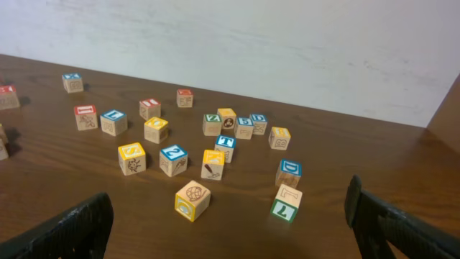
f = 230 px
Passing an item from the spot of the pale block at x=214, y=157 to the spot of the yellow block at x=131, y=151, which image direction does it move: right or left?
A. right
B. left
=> B. left
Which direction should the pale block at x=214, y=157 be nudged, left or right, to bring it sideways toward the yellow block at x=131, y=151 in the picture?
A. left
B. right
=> A. left
